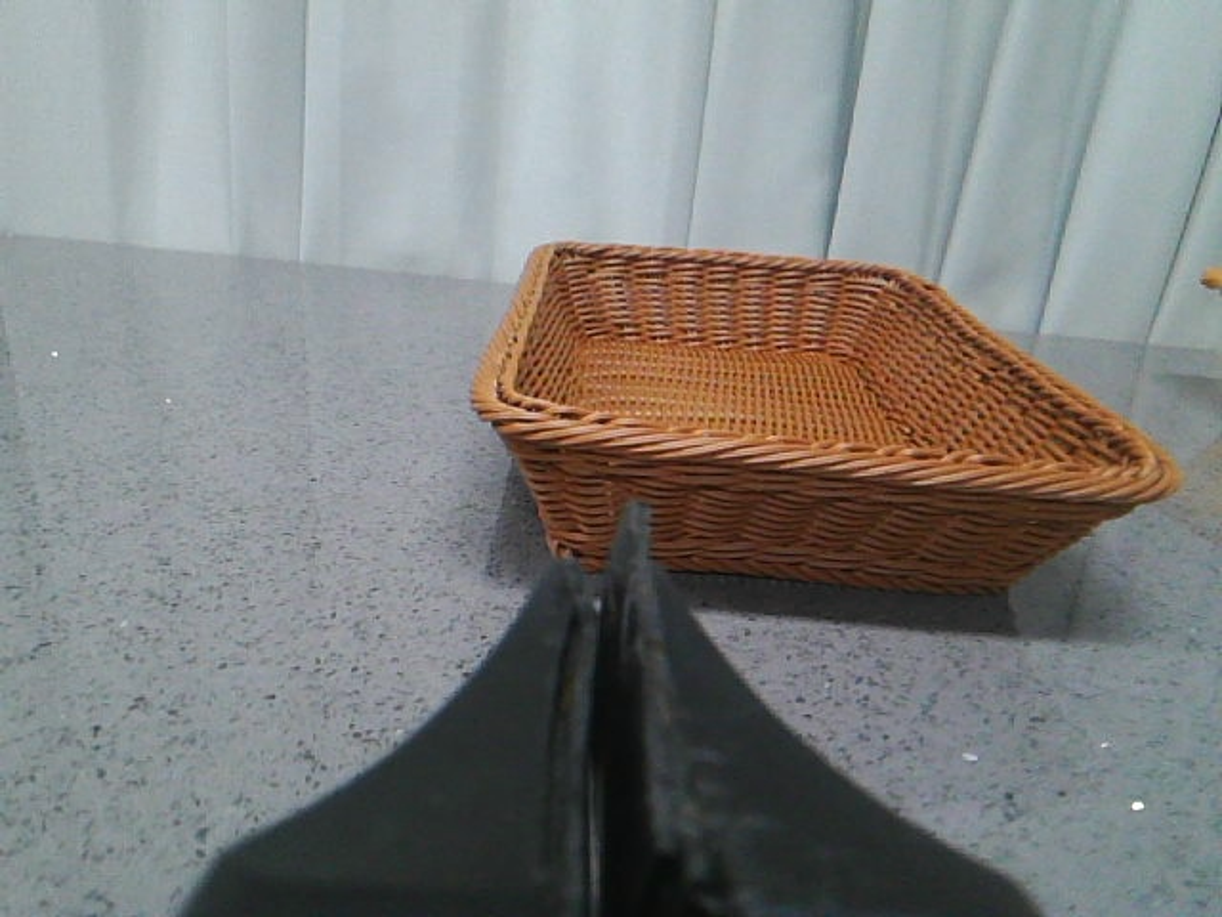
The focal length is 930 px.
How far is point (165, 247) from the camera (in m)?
0.783
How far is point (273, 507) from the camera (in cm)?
37.0
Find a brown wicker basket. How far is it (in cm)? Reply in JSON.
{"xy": [812, 419], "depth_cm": 49.5}
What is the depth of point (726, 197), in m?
0.755
